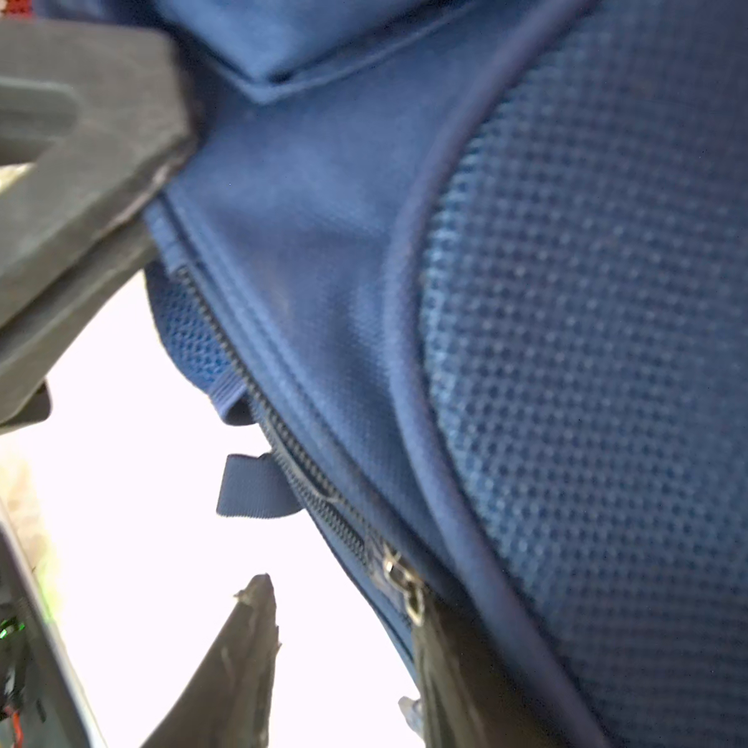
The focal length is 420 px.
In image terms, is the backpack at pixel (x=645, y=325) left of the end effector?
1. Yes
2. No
2.
